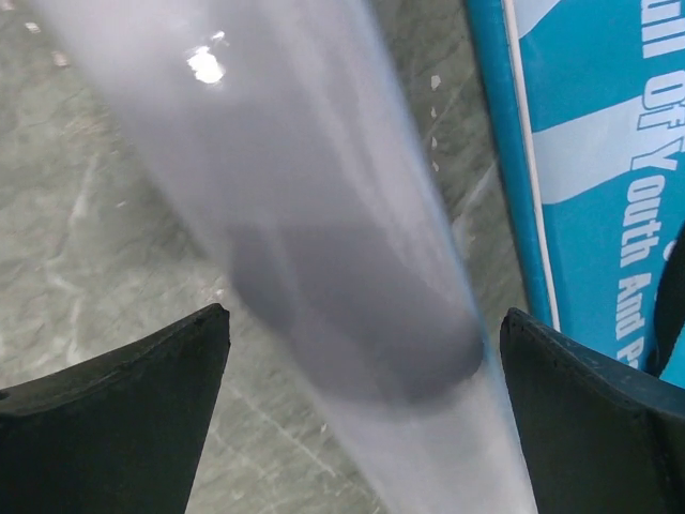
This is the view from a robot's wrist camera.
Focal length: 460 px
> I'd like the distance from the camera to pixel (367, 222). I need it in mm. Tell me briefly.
About 153 millimetres.
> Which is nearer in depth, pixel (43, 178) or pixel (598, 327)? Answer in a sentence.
Pixel (43, 178) is nearer the lens.
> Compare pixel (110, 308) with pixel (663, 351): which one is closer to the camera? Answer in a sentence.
Pixel (110, 308) is closest.
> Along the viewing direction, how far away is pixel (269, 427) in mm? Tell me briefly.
Looks like 210 millimetres.
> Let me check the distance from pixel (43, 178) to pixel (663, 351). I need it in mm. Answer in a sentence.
My estimate is 256 millimetres.
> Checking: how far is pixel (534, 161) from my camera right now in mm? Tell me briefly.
Approximately 153 millimetres.
